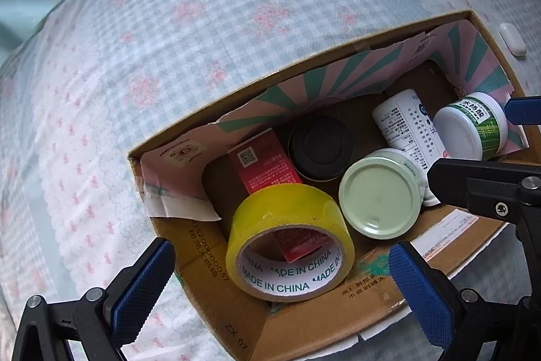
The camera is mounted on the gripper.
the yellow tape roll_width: 87 mm.
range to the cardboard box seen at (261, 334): 173 mm.
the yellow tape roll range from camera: 168 mm.
